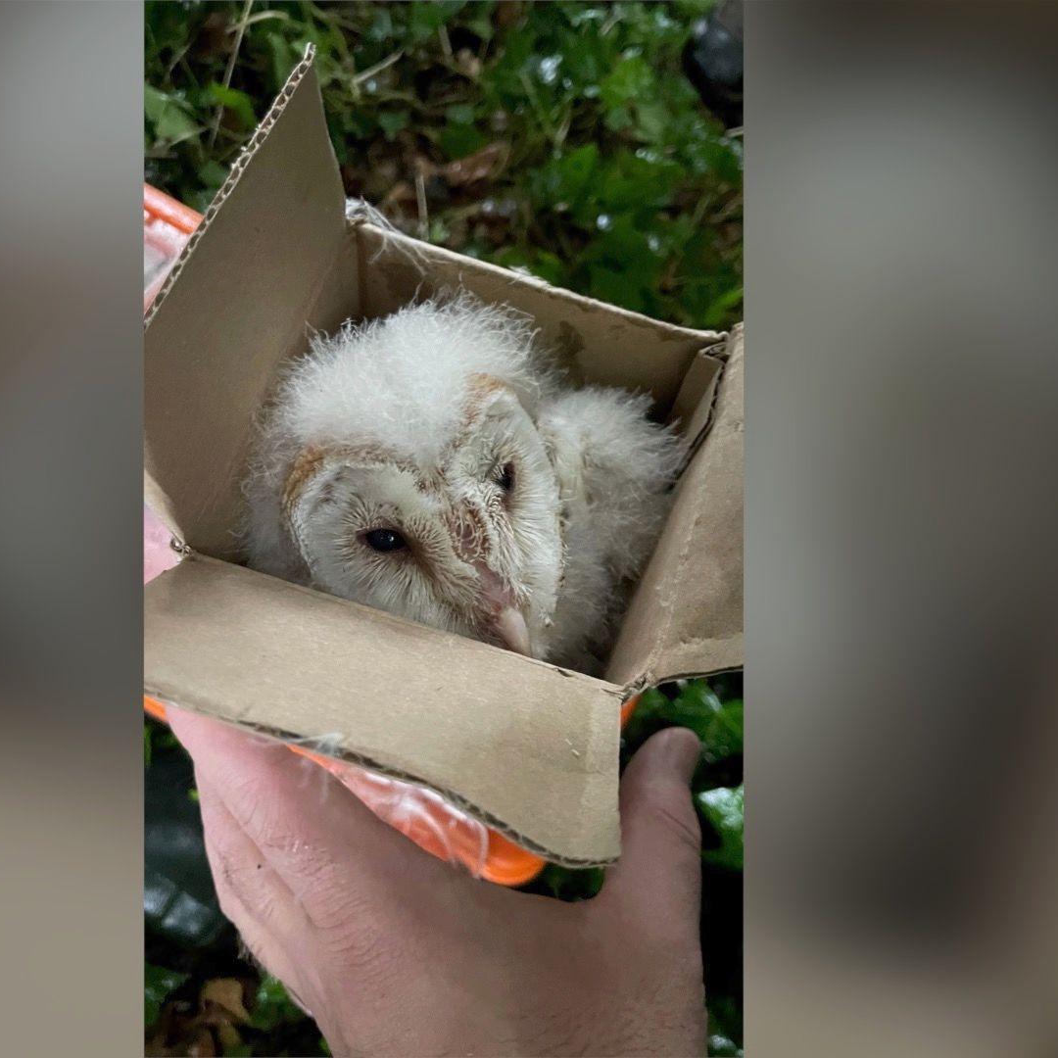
Edge to edge, the owl chick spans twelve centimetres.
The cardboard box is roughly fifteen centimetres across.
Of the cardboard box and the owl chick, the camera is closer to the cardboard box.
The distance of the cardboard box at (363, 651) from the owl chick at (459, 480) is about ten centimetres.
